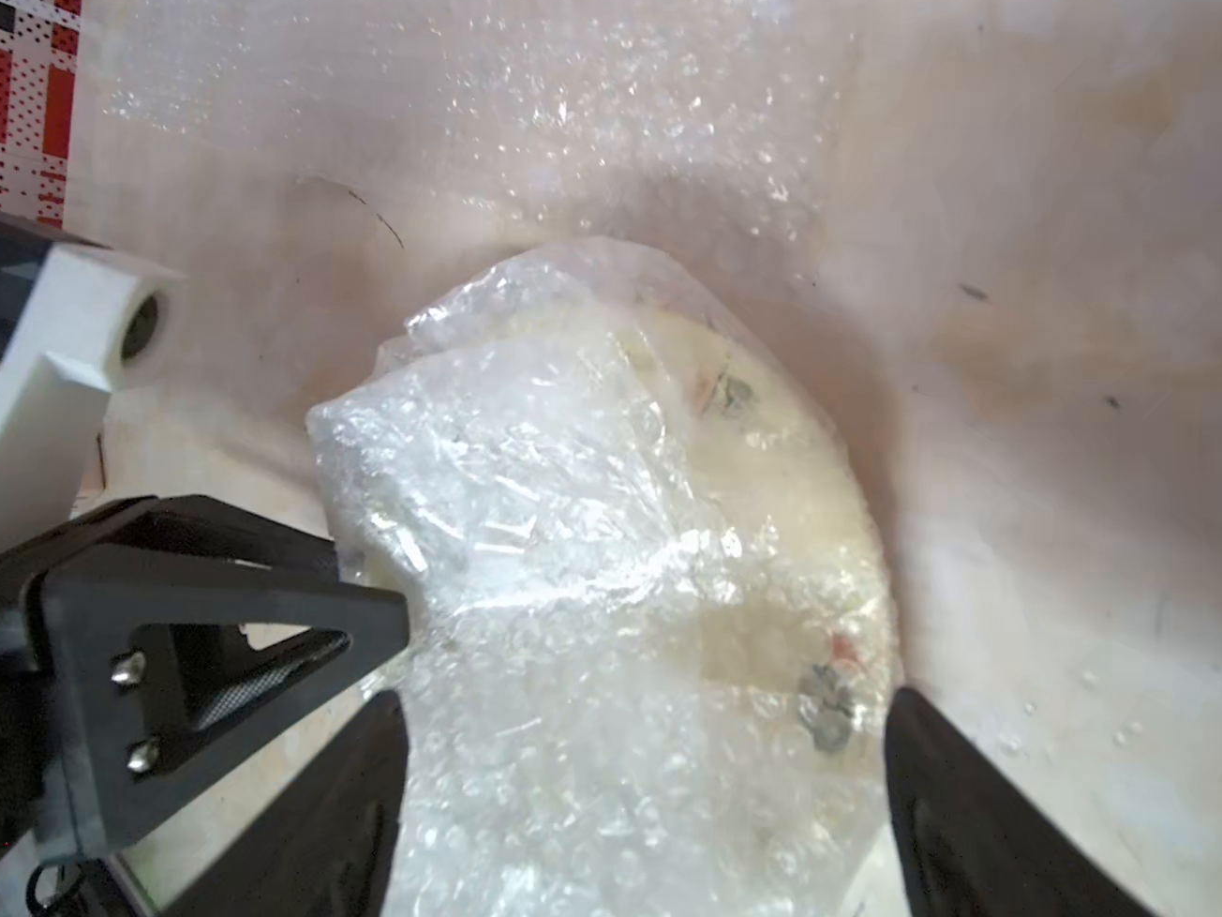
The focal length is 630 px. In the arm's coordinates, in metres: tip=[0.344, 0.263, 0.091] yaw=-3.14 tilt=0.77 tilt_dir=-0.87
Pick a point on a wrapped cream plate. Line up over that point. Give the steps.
Wrapped cream plate: at (766, 525)
Spot straight below the gripper: (776, 634)
Gap right in the image ≈ 0.000 m
Gap up in the image ≈ 0.024 m
Image right, in the arm's axes = (cos(yaw), sin(yaw)) = (cos(-3.14), sin(-3.14)) = (-1.000, -0.002)
Image up, in the arm's axes = (-sin(yaw), cos(yaw)) = (0.002, -1.000)
Move = gap right × image right + gap up × image up = 0.000 × (-1.000, -0.002) + 0.024 × (0.002, -1.000) = (0.000, -0.024) m
Goal = tip + move = (0.344, 0.263) + (0.000, -0.024) = (0.344, 0.239) m
Length of the move = √(0.000² + (-0.024)²) = 0.024 m
Lined up before moving (within 0.02 m)? 0.024 ≥ 0.02, so no
